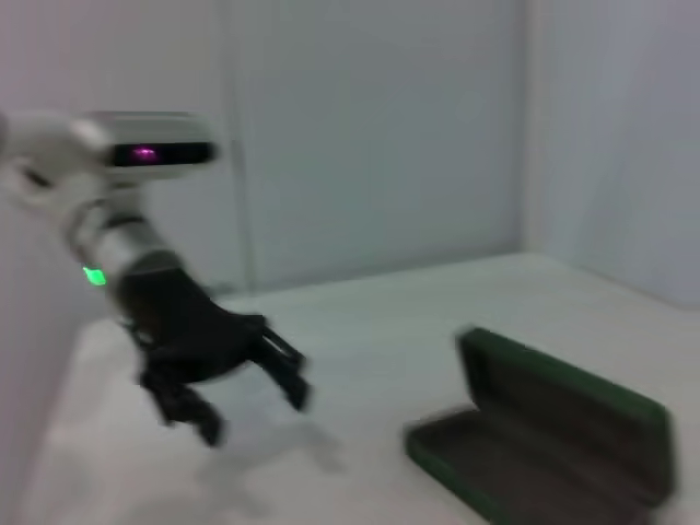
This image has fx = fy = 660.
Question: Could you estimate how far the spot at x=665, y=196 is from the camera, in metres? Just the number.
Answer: 0.726

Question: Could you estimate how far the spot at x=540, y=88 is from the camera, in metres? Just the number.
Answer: 0.889

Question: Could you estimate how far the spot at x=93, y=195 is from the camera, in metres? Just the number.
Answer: 0.438

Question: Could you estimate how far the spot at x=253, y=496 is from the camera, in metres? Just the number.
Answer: 0.450

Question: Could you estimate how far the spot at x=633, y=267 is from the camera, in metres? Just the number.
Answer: 0.789

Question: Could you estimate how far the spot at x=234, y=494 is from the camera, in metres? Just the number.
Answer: 0.452

